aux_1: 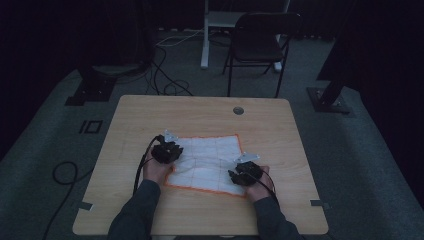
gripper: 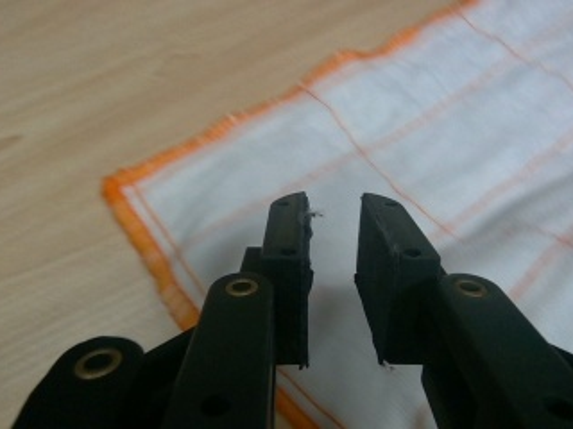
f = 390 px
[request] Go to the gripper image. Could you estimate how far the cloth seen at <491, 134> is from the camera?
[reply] 6.3 in
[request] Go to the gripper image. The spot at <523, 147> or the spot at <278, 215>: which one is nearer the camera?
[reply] The spot at <278, 215>
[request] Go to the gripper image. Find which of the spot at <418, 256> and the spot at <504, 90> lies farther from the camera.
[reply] The spot at <504, 90>
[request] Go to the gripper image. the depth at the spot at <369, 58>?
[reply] 7.1 in
